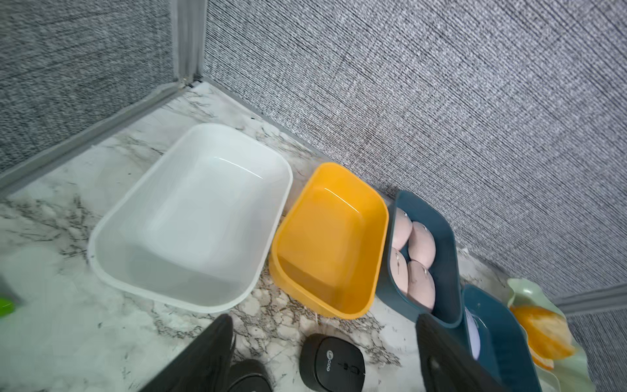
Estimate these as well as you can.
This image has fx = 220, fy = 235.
L/R of the black mouse @ column 330, row 364 w.r.t. gripper - right
the black mouse @ column 330, row 364 approach depth from the gripper tips - 92 millimeters
Image up/down needed from the gripper's centerline for the black mouse @ column 330, row 364 - down
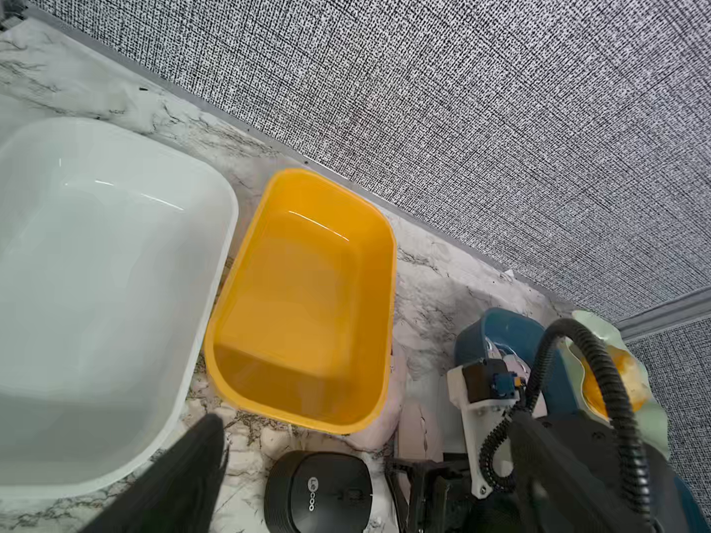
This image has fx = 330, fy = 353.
L/R of the white box @ column 53, row 272 w.r.t. gripper - left
the white box @ column 53, row 272 approach depth from the gripper tips - 163 millimeters
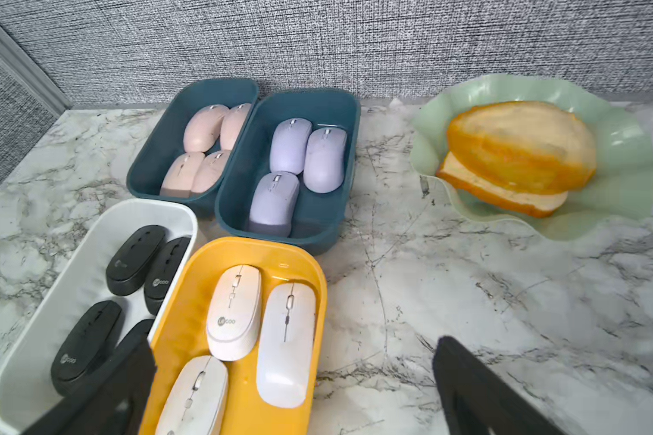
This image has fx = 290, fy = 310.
L/R of the orange-yellow bread roll @ column 518, row 143 w.r.t. gripper - right
the pale green wavy plate @ column 626, row 192 approach depth from the gripper tips - 192 millimeters
